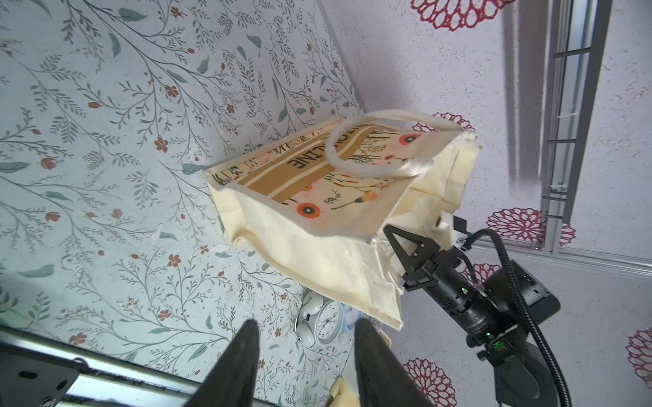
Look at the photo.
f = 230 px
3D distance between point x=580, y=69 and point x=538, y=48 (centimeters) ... 8
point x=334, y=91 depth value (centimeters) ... 55
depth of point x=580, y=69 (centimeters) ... 39
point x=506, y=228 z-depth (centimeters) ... 81
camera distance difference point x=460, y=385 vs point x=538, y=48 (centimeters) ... 27
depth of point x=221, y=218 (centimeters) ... 38
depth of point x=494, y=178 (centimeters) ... 68
